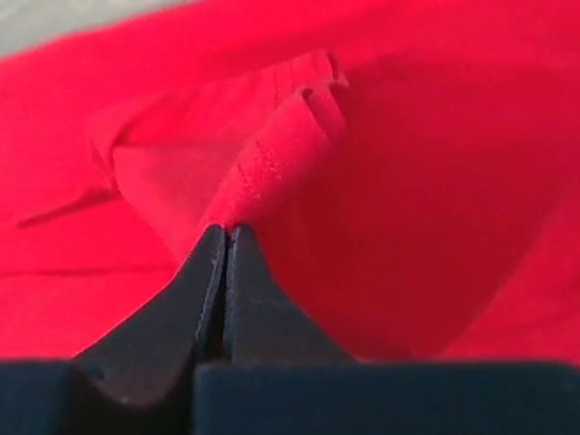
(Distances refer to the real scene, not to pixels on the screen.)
pixel (191, 48) ↔ pixel (105, 306) distance: 5.5 inches
distance camera to pixel (105, 306): 14.0 inches
farther target (pixel (541, 2), pixel (191, 48)): Pixel (191, 48)
